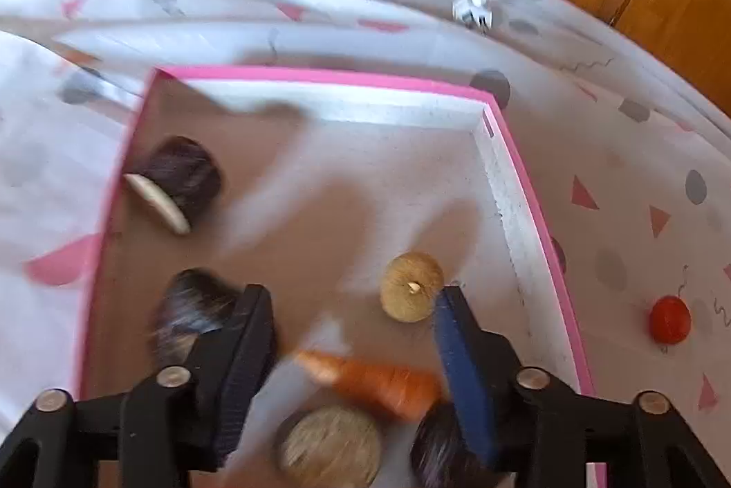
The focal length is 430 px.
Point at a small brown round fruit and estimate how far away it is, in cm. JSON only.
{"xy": [413, 277], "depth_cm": 16.2}
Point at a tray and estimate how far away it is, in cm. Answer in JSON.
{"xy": [344, 171], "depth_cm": 21.3}
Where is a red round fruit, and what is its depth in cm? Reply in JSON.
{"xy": [671, 321], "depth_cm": 18.5}
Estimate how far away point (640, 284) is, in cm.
21.8
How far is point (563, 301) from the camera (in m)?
0.16
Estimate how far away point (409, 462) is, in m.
0.14
